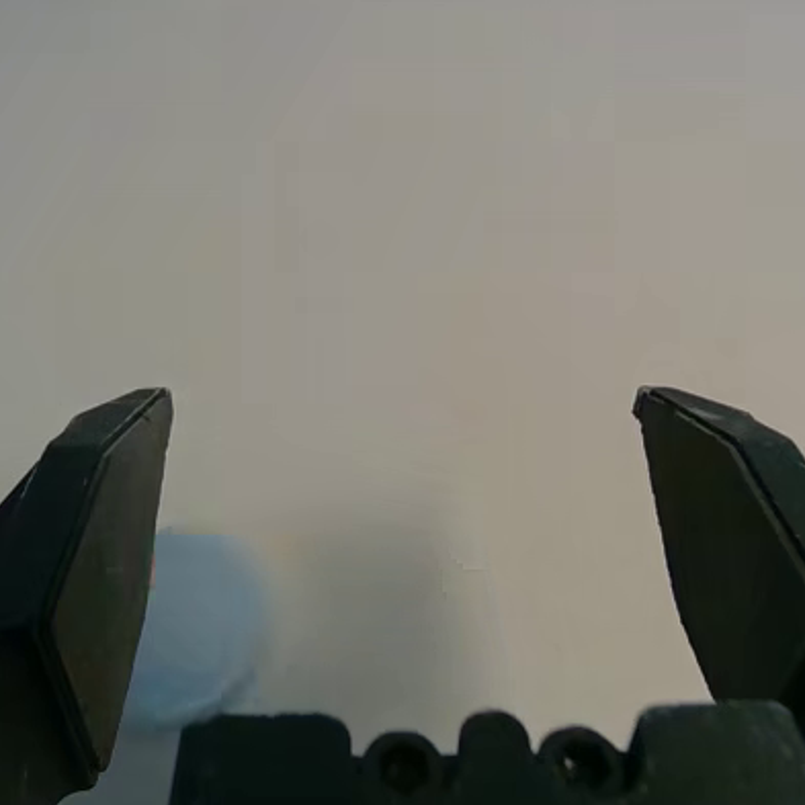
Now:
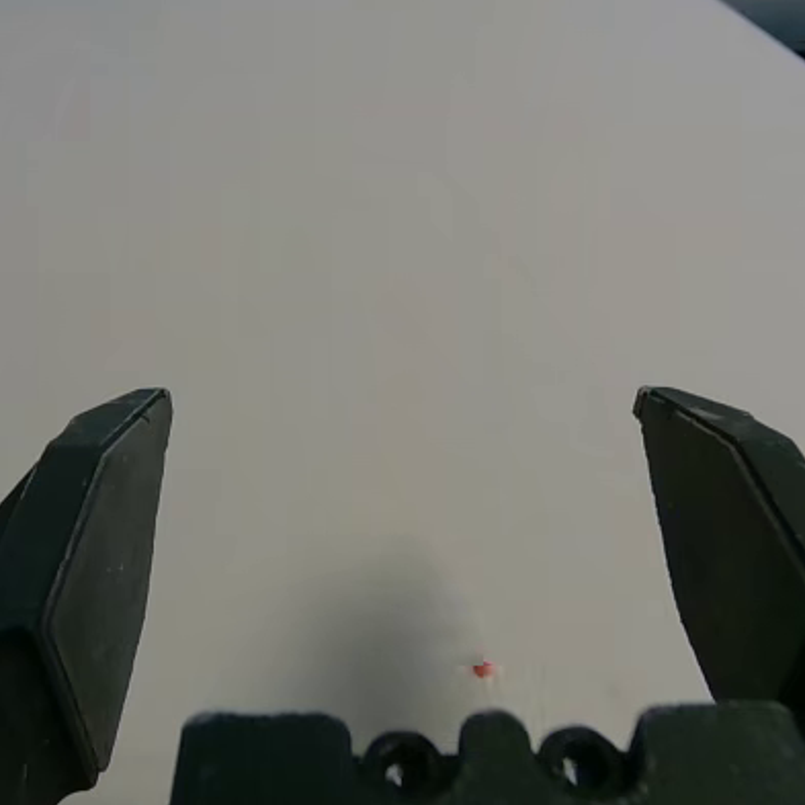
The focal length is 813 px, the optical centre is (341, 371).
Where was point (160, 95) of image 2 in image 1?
[784, 116]
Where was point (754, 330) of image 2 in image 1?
out of view
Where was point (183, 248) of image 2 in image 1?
out of view
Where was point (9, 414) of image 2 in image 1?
hidden
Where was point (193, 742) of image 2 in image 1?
on the gripper
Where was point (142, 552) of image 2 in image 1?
on the gripper
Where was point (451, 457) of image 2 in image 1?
out of view
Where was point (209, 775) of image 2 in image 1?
on the gripper
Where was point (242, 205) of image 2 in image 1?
out of view
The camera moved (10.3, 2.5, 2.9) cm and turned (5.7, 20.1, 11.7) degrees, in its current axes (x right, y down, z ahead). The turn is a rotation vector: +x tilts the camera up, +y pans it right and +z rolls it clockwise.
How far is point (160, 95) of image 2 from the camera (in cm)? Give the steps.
In image 1: (784, 116)
Lens distortion: small
Without the rotation = (784, 116) rotated by (-5.7, -20.1, -11.7) degrees = (414, 178)
Parallax in x = 414 - 160 = 254 px
Pixels from centre = 414 - 341 = 73 px
Depth = (focal length * move right - pixels from centre * move ahead) / parallax = (813 * 10.3 - 73 * 2.9) / 254 = (8373.9 - 211.7) / 254 = 8162.2 / 254 = 32.1 cm
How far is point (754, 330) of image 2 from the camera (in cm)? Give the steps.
In image 1: out of view, so can't triangulate
Estimated depth: about 21.8 cm
